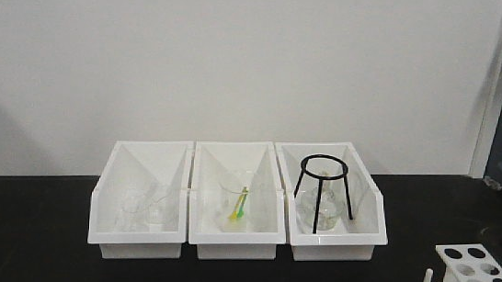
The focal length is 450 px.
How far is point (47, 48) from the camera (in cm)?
89.2
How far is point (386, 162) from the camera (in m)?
1.00
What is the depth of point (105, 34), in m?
0.87
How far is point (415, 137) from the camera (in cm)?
97.7
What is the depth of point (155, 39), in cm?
87.7
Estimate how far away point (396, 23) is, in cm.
87.6
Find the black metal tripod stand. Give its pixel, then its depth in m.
(303, 165), 0.898 m
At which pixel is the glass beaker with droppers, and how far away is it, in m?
(237, 191), 0.921 m
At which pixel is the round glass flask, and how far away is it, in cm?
(328, 218), 83.9 cm
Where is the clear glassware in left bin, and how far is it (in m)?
(140, 211), 0.858 m
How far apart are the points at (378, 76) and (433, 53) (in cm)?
11.5
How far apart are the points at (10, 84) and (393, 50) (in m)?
0.77
